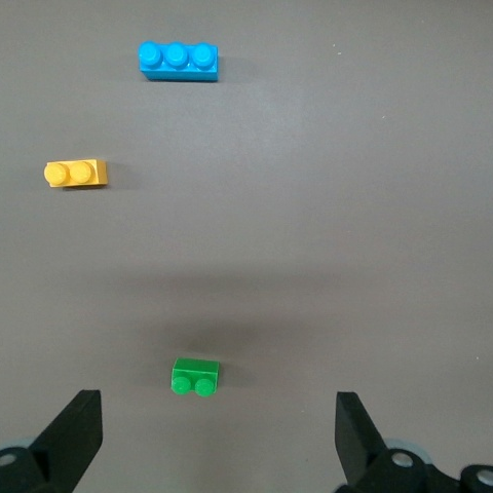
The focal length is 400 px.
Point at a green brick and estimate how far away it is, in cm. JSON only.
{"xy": [195, 375], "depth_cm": 55.6}
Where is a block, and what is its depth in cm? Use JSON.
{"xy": [175, 61], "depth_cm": 47.2}
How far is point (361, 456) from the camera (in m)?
0.12
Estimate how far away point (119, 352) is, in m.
0.58
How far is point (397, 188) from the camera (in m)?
0.55
